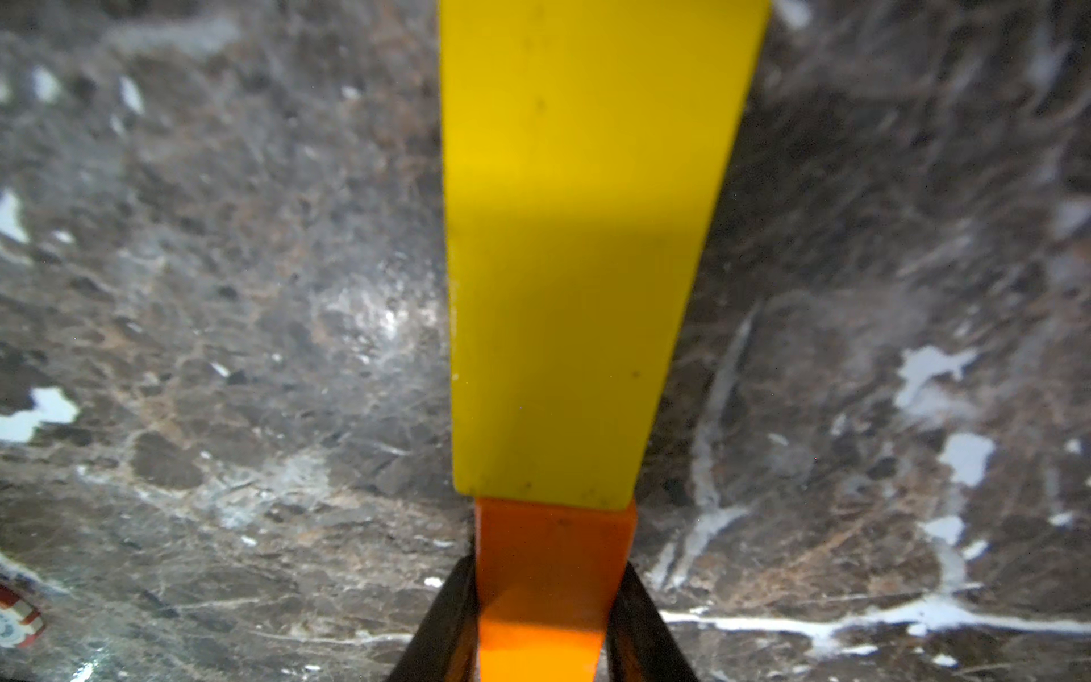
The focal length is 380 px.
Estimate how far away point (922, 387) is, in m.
0.07
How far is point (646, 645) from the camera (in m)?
0.07
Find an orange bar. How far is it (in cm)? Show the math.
Location: (551, 552)
Endpoints: (478, 590), (616, 590)
Span in the image = 616 − 478 = 138 px
Actual span ≈ 2.8 cm
Depth = focal length × actual span / span in the image = 380 × 2.8 / 138 = 7.7 cm
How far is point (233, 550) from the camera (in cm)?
10.1
